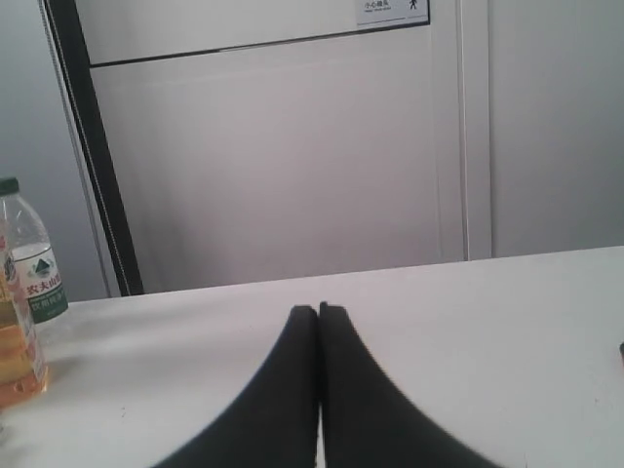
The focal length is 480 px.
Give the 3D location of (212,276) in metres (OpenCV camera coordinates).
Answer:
(-0.228, 0.149, 1.113)

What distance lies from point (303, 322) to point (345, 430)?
0.124 feet

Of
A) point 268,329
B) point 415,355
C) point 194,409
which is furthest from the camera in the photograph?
point 268,329

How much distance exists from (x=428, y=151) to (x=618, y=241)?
45.2 centimetres

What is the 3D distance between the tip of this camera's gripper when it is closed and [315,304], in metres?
0.555

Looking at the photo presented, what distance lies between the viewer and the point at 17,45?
2.987ft

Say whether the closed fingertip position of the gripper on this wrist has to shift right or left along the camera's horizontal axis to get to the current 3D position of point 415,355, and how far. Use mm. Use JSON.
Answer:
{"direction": "right", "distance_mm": 112}

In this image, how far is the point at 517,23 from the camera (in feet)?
3.061

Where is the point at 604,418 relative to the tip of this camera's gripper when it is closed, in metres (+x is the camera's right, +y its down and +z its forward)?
(0.243, 0.139, 0.282)

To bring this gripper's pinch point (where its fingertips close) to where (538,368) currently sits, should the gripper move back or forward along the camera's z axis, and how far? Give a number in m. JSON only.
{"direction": "forward", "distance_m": 0.357}

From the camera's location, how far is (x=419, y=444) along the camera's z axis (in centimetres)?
6.4

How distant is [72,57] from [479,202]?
881 millimetres

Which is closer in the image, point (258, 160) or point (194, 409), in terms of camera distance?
point (194, 409)

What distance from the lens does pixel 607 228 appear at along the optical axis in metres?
1.032

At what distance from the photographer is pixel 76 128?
37.61 inches

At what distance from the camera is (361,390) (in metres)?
0.079

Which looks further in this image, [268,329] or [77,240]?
[77,240]

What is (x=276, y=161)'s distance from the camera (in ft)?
3.391

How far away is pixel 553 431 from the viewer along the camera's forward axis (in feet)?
1.300

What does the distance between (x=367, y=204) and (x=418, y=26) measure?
14.61 inches

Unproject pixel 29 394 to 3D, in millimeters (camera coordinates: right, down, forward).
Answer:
(-306, 199, 528)

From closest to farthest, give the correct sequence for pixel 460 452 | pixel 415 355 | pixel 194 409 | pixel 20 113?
pixel 460 452 → pixel 194 409 → pixel 415 355 → pixel 20 113

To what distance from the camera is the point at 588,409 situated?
41.5cm

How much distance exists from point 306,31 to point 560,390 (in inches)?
30.51

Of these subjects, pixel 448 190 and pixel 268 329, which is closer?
pixel 268 329

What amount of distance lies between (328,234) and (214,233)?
0.258m

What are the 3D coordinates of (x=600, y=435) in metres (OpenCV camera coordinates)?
(0.231, 0.178, 0.386)
